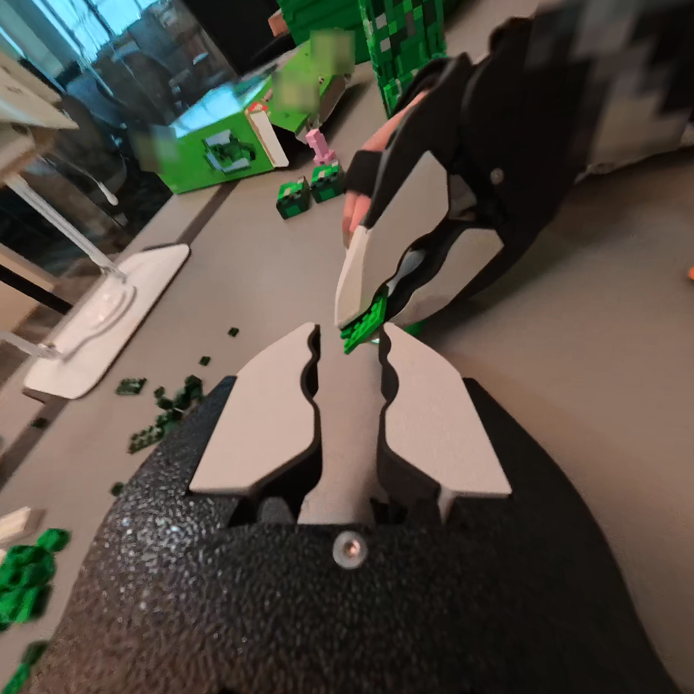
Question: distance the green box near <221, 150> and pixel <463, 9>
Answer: Looks like 477 millimetres.

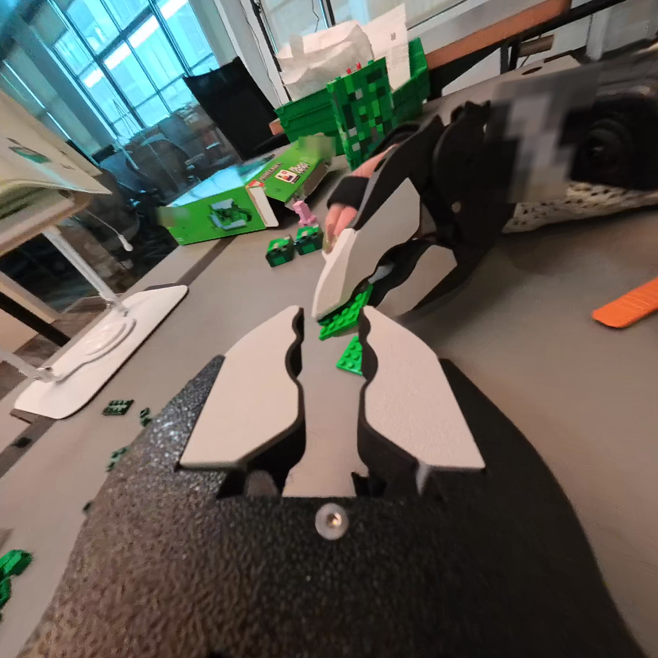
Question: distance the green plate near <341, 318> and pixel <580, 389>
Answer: Looks like 131 millimetres.

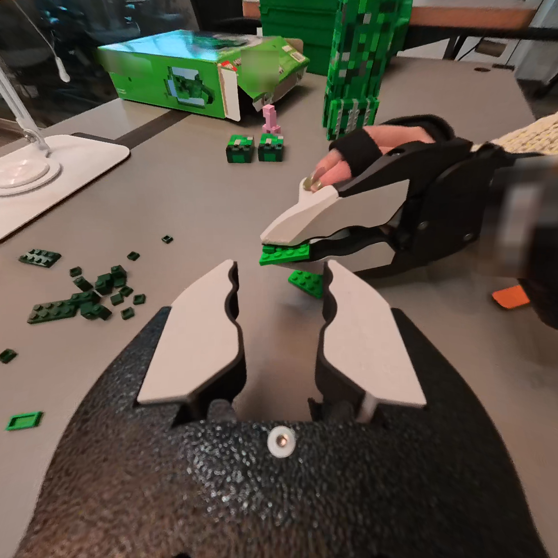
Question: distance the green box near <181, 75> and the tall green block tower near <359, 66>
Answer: Looks like 285 millimetres.

